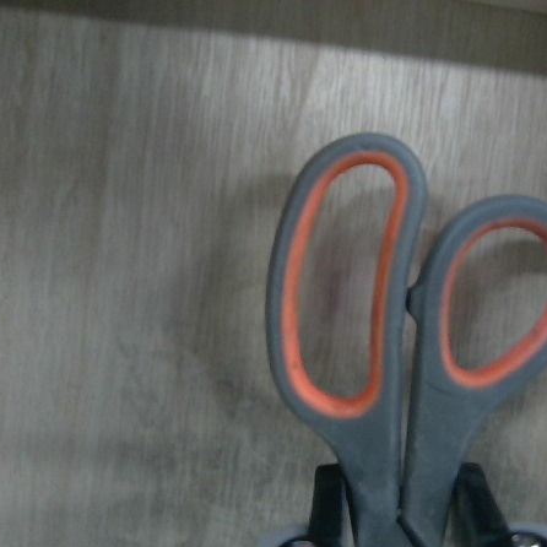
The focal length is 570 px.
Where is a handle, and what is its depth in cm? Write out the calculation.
Location: (359, 426)
Edge pixels: (268, 333), (399, 345)
Apparent size = sqrt((399 - 268)^2 + (345 - 333)^2) = 132 px
True size: about 3.2 cm
Depth = focal length * true size / apparent size = 570 * 3.2 / 132 = 13.8 cm
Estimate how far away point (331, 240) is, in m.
0.16
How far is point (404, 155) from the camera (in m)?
0.14
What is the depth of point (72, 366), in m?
0.17
